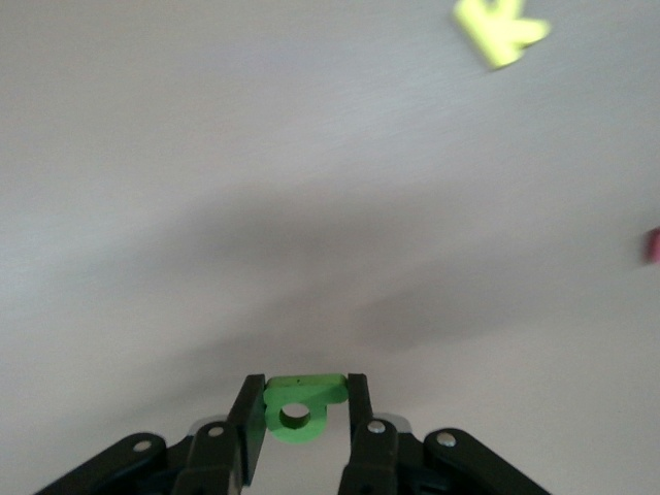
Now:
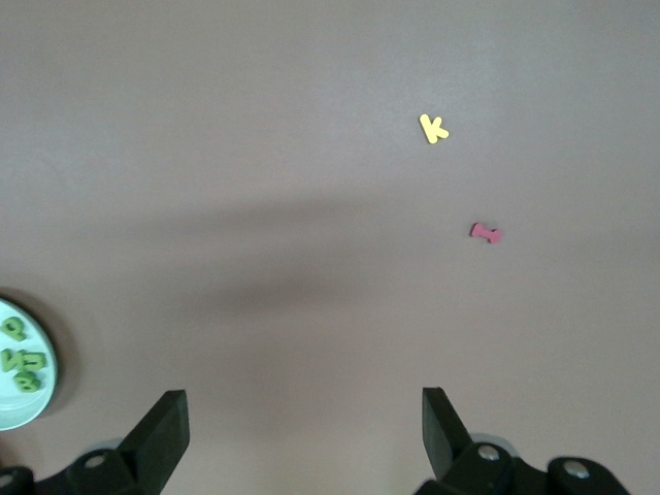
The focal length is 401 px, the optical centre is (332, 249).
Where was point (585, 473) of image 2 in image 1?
on the gripper
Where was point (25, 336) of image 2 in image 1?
out of view
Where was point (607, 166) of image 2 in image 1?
out of view
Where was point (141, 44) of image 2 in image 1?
out of view
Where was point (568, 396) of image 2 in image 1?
out of view
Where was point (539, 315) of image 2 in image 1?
out of view
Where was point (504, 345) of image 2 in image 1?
out of view
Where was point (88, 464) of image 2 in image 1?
on the gripper
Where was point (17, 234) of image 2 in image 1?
out of view
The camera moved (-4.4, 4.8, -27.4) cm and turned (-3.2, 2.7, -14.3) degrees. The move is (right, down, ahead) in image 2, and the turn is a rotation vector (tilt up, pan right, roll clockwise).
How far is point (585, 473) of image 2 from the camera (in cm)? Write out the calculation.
Match in image 1: it moves with the camera, so can't triangulate
Depth by eye ~ 9.2 cm
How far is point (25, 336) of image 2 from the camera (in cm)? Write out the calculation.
Match in image 1: out of view, so can't triangulate
Depth by eye ~ 52.5 cm
